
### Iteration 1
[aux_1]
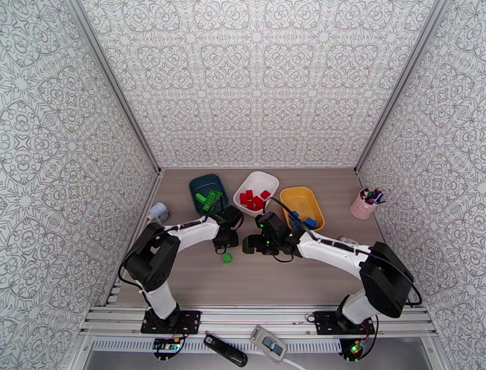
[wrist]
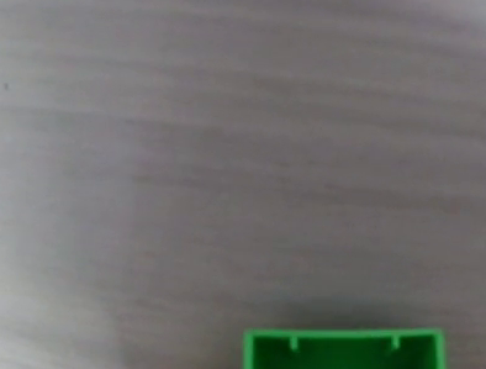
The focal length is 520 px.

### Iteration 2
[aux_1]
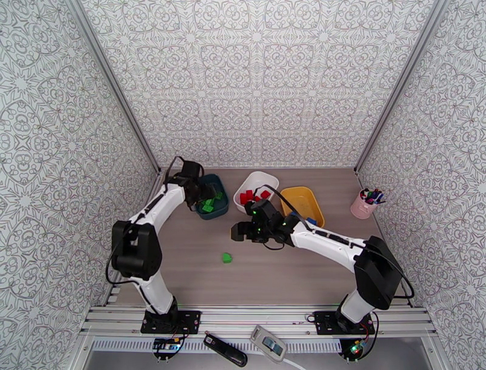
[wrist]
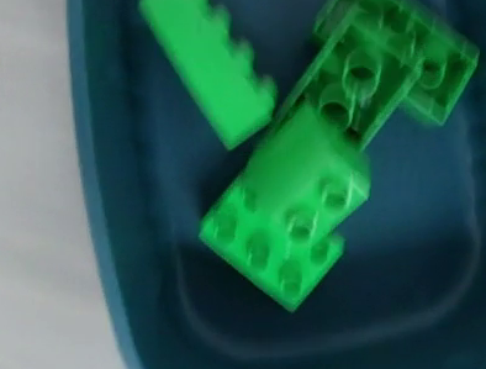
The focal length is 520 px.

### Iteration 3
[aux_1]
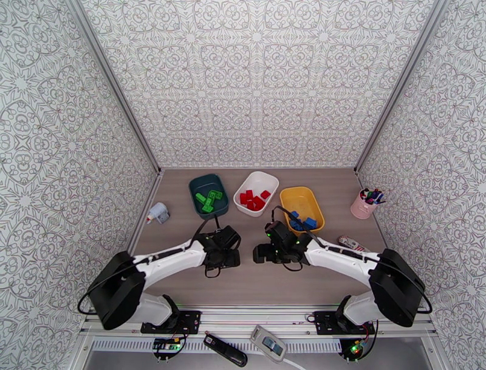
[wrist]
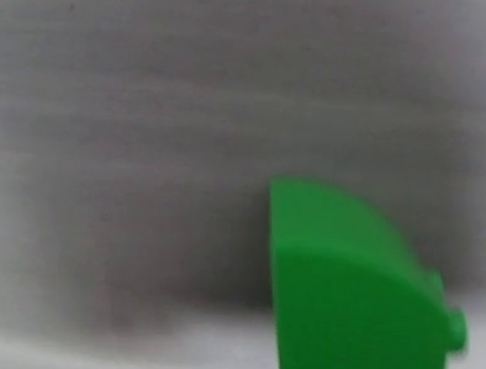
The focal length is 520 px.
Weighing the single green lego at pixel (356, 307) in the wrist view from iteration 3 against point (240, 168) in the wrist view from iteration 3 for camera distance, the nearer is the single green lego at pixel (356, 307) in the wrist view from iteration 3.
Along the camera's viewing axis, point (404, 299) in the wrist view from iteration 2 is 8.5 inches out.
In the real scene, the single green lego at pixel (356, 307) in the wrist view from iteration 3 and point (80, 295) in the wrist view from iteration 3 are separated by 2.5 inches, point to point.
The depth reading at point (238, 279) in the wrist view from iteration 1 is 3.3 inches.
